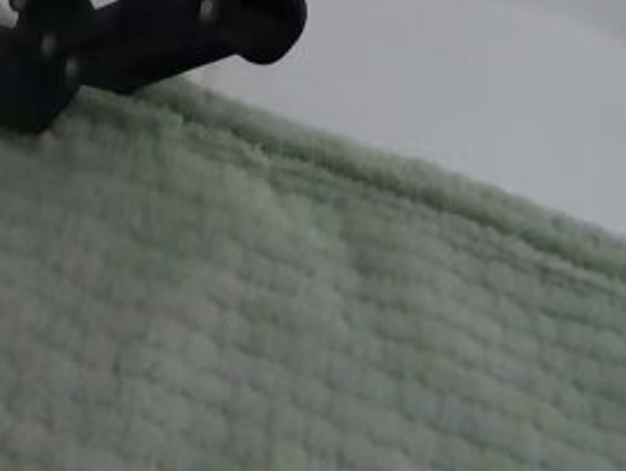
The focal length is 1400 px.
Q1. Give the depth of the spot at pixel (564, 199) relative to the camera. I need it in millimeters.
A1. 369 mm

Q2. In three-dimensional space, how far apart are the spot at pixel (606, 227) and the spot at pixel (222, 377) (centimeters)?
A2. 12.4 cm

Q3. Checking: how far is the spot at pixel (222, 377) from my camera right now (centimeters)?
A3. 29.1 cm

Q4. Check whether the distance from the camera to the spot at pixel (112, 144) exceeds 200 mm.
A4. Yes

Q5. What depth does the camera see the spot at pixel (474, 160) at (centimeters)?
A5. 37.1 cm

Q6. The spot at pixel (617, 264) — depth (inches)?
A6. 13.3 in

